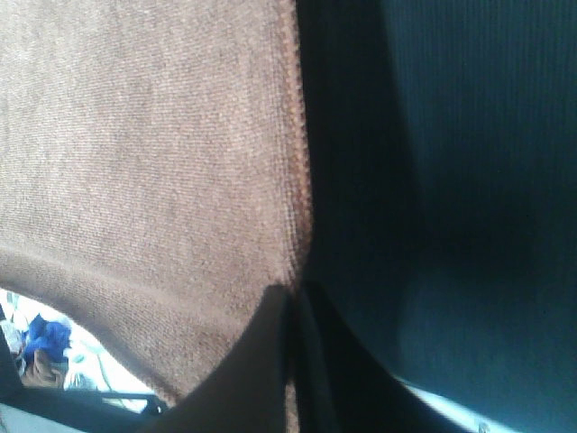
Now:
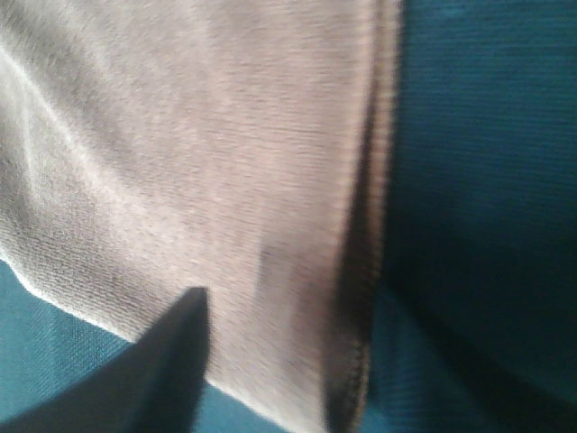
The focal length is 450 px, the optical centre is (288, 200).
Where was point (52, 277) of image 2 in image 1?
out of view
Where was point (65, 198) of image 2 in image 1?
out of view
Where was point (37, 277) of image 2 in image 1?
out of view
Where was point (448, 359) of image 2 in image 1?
on the gripper
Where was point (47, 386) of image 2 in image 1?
out of view
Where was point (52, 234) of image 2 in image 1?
out of view
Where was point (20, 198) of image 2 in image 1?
out of view
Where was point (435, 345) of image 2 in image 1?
on the gripper
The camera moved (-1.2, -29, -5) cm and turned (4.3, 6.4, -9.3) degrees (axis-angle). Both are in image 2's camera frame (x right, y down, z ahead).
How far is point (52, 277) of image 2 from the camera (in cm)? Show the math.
Match in image 1: out of view, so can't triangulate
Depth by eye ≈ 17.8 cm
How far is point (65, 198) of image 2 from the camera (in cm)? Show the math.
Match in image 1: out of view, so can't triangulate
Depth by eye ≈ 17.4 cm
